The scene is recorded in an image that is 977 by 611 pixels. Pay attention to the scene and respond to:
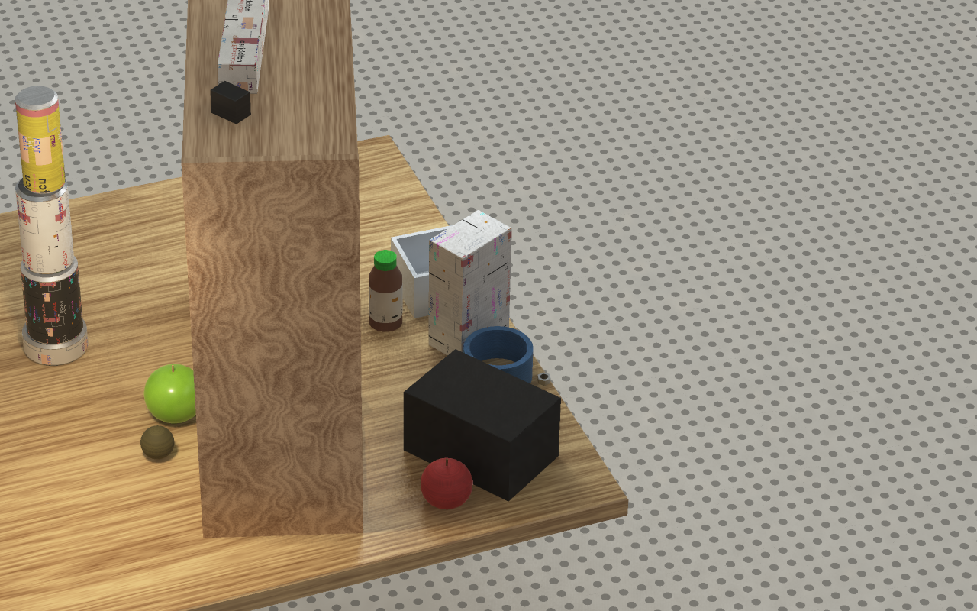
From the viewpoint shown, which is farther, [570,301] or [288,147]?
[570,301]

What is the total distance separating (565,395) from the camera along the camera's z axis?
487.3 centimetres

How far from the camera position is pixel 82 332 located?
12.029ft

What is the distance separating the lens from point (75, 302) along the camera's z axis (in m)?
3.62

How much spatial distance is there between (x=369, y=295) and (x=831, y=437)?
4.379 ft

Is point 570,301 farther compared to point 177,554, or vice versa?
point 570,301

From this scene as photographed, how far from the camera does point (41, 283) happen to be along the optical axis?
11.735 feet

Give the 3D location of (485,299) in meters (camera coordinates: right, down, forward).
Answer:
(-0.004, -0.009, 3.660)

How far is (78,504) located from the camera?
3444mm

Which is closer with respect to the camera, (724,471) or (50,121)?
(50,121)

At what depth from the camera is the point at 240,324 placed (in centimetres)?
320.4

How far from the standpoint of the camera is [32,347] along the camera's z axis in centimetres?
365.0

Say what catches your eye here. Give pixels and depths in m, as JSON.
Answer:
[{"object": "can", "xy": [53, 305], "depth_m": 3.598}]

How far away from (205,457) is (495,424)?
1.202ft

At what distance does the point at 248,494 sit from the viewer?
3361mm

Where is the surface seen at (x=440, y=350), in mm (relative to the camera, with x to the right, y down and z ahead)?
(-64, 60, 3700)

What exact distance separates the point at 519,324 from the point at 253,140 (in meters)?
1.97

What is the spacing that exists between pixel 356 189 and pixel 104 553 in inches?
23.71
